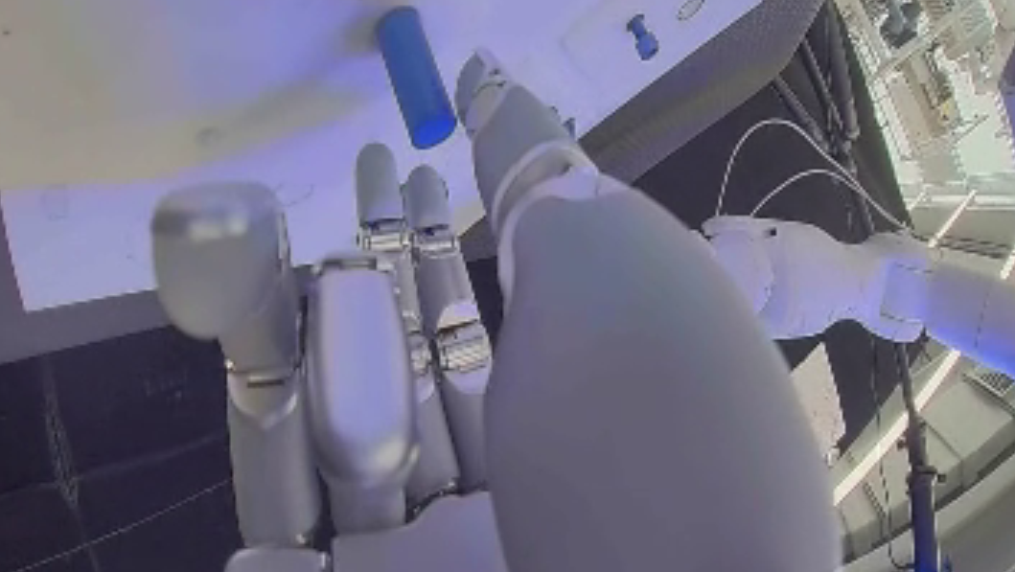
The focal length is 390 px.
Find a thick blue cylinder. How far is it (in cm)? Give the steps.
Position in the image: (418, 87)
Edge pixels: (394, 12), (437, 143)
Span in pixels = sqrt((437 - 394)^2 + (143 - 12)^2) = 138 px
Physical span ≈ 4.3 cm
Distance = focal length * physical span / span in pixels = 390 * 4.3 / 138 = 12.2 cm
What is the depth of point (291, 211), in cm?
19.9
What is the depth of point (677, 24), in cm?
25.0
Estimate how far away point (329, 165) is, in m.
0.189
